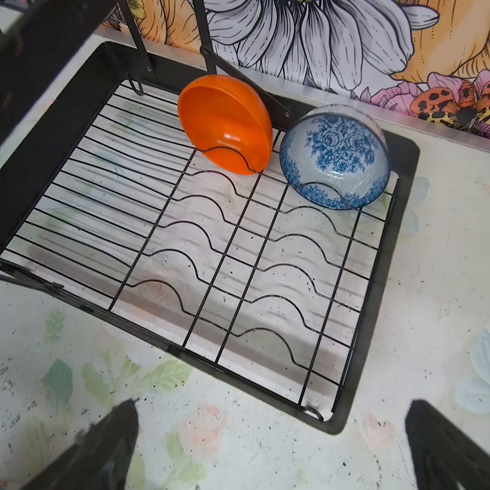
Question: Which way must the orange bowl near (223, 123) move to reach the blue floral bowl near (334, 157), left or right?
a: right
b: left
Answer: a

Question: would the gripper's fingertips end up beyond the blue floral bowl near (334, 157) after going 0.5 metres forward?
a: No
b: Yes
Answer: b

